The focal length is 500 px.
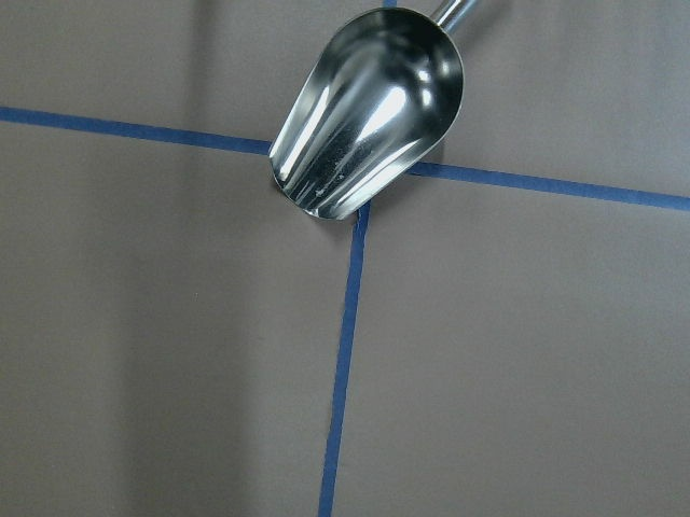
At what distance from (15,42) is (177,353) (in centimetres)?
25.0

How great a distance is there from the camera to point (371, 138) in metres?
0.346

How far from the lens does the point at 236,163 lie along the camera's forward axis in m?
0.363

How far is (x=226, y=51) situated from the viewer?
14.15 inches

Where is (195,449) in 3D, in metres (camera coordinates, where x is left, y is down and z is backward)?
(0.111, 0.143, -0.369)

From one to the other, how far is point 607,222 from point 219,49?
31.6 centimetres

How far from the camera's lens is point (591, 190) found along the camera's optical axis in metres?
0.377

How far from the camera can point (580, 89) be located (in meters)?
0.374

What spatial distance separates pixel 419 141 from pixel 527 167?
92mm

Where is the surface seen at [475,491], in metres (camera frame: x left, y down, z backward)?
(-0.099, 0.180, -0.381)

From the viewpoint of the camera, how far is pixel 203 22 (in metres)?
0.358

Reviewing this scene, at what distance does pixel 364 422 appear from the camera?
1.229 ft

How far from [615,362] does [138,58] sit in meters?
0.421

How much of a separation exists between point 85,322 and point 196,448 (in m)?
0.123

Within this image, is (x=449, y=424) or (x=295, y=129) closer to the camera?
(x=295, y=129)

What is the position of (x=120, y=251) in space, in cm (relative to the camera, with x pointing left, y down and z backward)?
(16.4, -0.4, -36.1)

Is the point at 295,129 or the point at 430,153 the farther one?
the point at 430,153

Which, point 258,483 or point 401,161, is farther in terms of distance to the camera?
point 258,483

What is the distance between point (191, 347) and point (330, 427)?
0.119m

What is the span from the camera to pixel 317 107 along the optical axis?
1.128ft

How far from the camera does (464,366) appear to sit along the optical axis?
0.377 m
